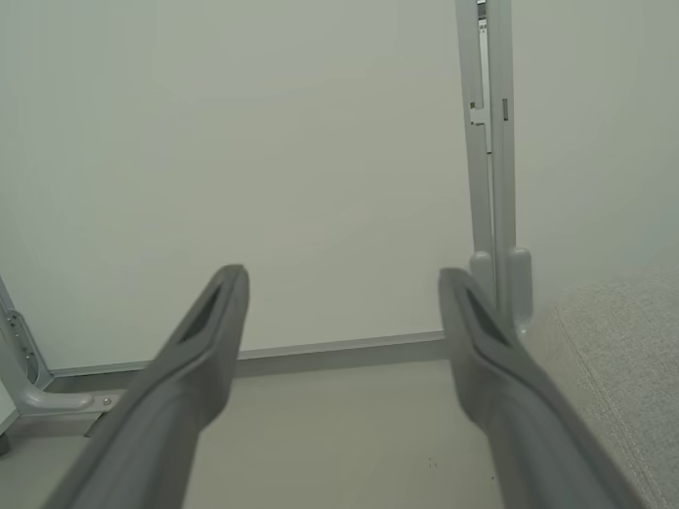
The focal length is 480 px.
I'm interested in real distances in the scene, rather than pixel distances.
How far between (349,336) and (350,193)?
0.961ft

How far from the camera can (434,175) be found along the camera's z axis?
2.710ft

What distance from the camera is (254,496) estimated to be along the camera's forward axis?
749 mm

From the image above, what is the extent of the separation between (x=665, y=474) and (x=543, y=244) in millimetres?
592

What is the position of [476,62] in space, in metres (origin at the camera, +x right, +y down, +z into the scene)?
(0.217, -0.305, 0.753)

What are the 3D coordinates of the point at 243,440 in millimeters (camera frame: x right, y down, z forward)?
(-173, 336, 868)

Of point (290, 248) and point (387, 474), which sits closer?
point (387, 474)

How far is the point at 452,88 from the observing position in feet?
2.527

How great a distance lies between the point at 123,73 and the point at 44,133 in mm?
194

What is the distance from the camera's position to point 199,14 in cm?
74.7

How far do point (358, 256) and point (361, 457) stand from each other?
0.343 m

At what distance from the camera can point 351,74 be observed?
0.770 metres

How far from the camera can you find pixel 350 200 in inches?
33.54

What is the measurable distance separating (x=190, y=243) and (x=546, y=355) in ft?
2.158

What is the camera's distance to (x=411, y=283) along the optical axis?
2.973 feet

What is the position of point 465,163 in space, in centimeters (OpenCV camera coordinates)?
(21.4, -15.5, 81.5)

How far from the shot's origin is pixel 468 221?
2.797ft

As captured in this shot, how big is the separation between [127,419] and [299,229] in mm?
810

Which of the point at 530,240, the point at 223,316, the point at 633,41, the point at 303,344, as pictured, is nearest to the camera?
the point at 223,316

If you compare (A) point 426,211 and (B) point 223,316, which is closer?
(B) point 223,316

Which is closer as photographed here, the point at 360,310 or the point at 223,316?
the point at 223,316

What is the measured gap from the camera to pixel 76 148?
0.843m

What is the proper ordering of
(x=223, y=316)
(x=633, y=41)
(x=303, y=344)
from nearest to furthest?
(x=223, y=316) < (x=633, y=41) < (x=303, y=344)
